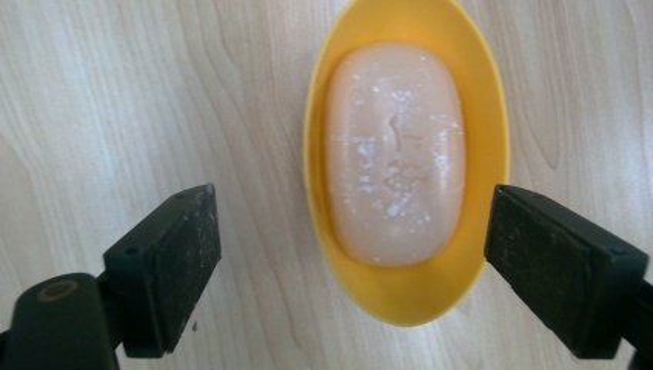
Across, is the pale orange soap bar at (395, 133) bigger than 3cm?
Yes.
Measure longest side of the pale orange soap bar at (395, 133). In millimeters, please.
Somewhere around 88mm.
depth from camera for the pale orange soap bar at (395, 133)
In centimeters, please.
I'd say 12.6cm.
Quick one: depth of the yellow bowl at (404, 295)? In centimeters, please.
13.5cm from the camera.
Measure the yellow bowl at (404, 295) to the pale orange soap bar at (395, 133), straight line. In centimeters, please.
6.5cm
